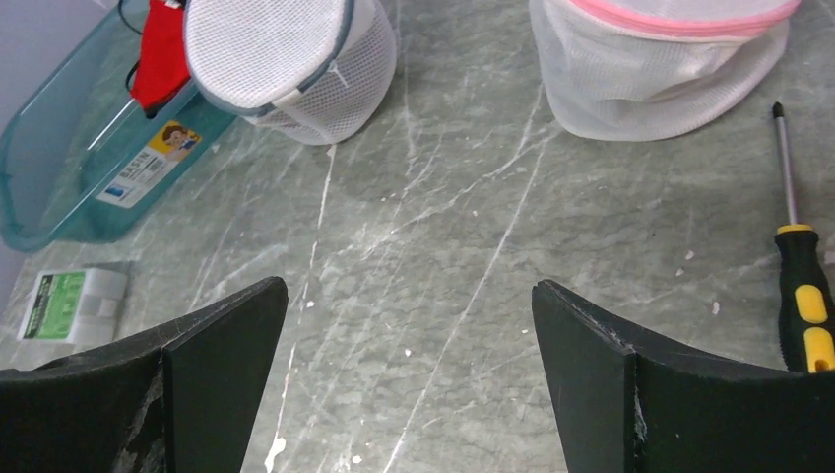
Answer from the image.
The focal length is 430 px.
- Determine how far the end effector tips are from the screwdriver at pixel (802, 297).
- About 25.2 centimetres.
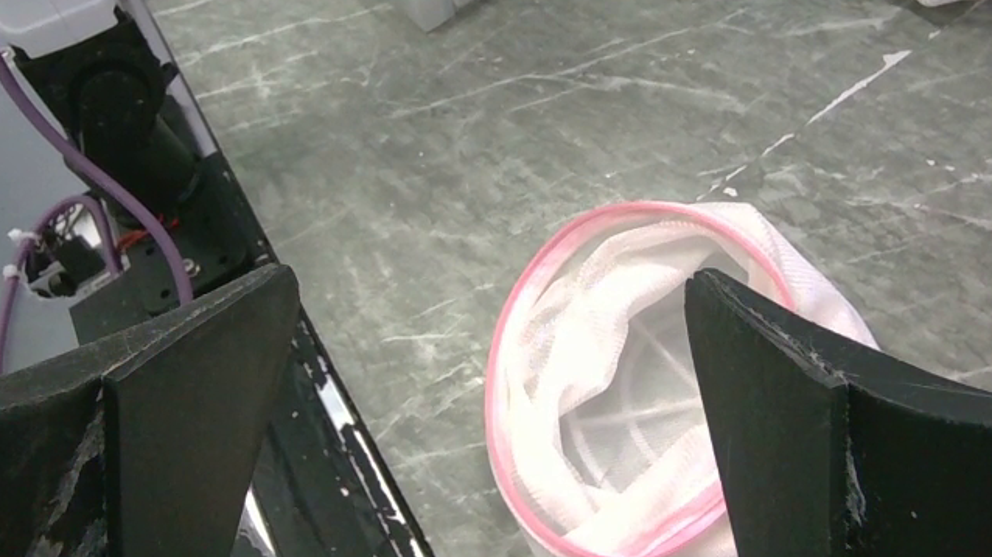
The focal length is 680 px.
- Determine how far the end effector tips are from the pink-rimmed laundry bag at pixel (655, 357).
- About 23.3 centimetres.
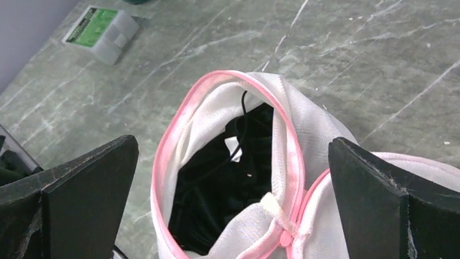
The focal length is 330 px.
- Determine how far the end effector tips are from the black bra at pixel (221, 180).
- About 16.2 centimetres.
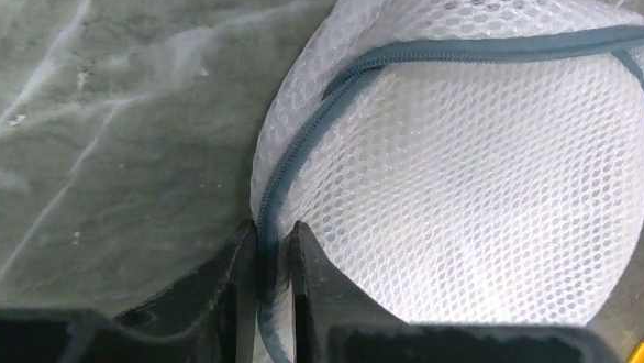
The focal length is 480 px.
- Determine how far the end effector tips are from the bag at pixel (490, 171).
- About 7.5 centimetres.
